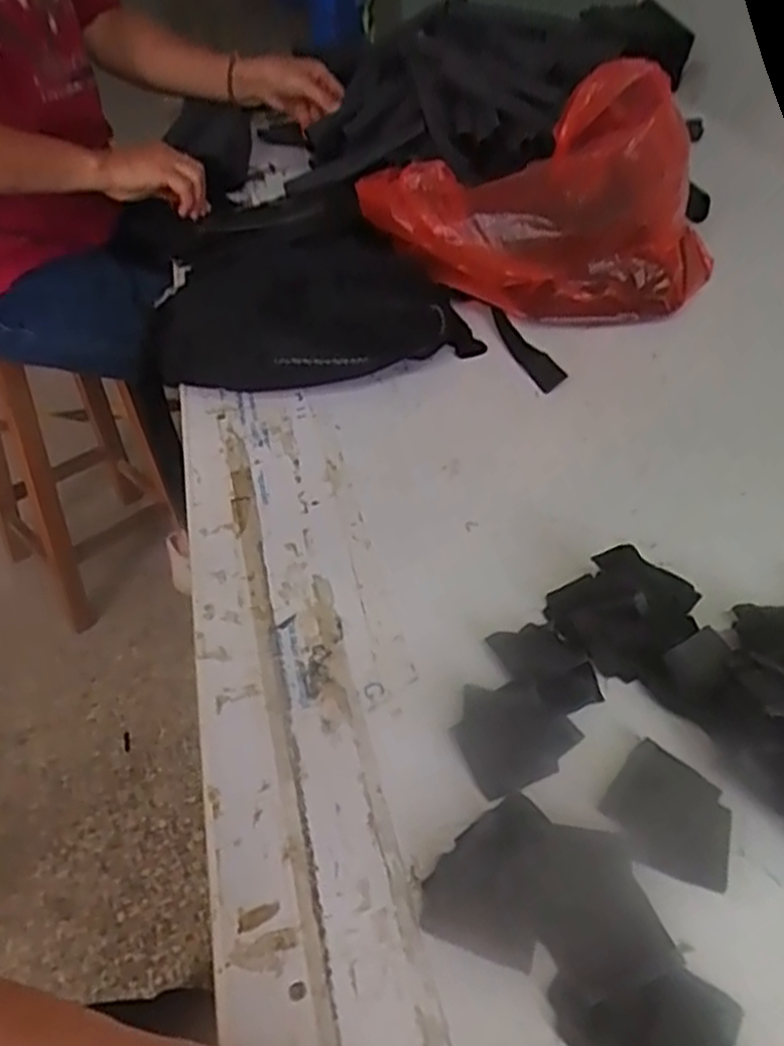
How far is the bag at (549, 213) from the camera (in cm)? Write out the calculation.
Edge pixels: (365, 218), (667, 74)
Physical span: about 31.9 cm
Span in pixels = sqrt((667 - 365)^2 + (218 - 74)^2) = 335 px
Focal length: about 790 px
Depth = focal length * physical span / span in pixels = 790 * 31.9 / 335 = 75.2 cm
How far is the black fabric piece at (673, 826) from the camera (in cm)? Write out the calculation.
Edge pixels: (600, 802), (726, 888)
Physical span: about 8.2 cm
Span in pixels = sqrt((726 - 600)^2 + (888 - 802)^2) = 153 px
Depth = focal length * physical span / span in pixels = 790 * 8.2 / 153 = 42.3 cm
